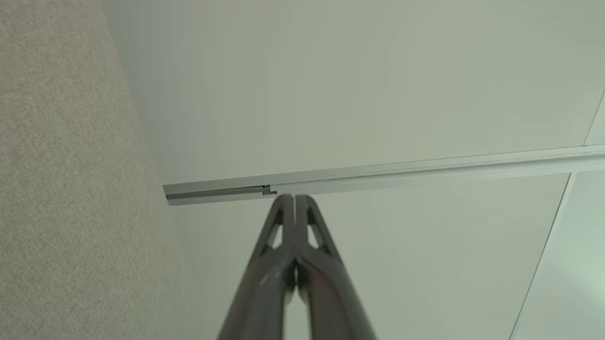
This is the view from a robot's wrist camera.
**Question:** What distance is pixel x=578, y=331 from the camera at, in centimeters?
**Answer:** 104.2 cm

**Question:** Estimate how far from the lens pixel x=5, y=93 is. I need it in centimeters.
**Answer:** 18.5 cm

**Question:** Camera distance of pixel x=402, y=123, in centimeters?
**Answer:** 71.9 cm

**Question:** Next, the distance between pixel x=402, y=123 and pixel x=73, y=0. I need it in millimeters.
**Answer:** 606 mm

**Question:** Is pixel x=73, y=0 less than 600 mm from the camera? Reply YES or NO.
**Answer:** YES

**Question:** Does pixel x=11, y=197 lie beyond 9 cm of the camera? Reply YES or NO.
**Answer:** YES

